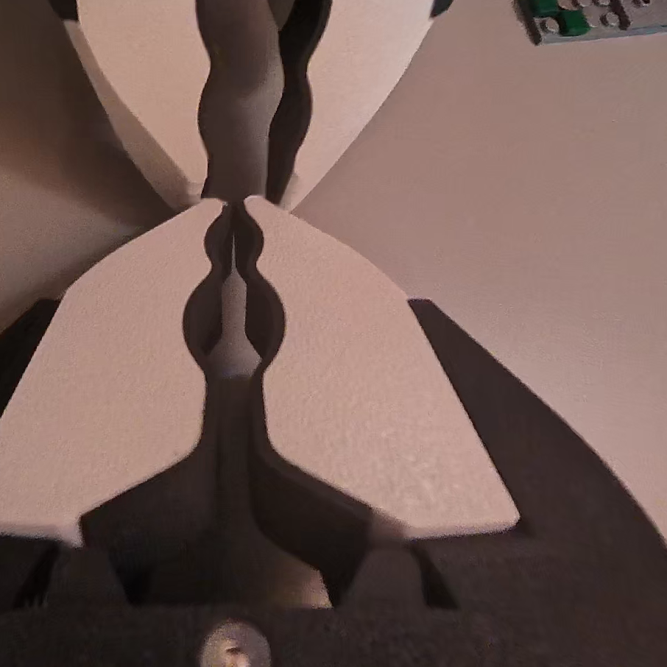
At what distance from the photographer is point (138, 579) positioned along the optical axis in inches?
5.26

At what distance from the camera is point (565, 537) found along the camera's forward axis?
0.072m

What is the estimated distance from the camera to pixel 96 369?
80 mm

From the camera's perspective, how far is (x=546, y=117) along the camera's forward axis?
192mm

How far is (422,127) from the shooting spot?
176 mm

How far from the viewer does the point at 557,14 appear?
19.5cm

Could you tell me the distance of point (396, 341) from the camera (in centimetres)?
9.2

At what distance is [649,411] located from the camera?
18.5cm
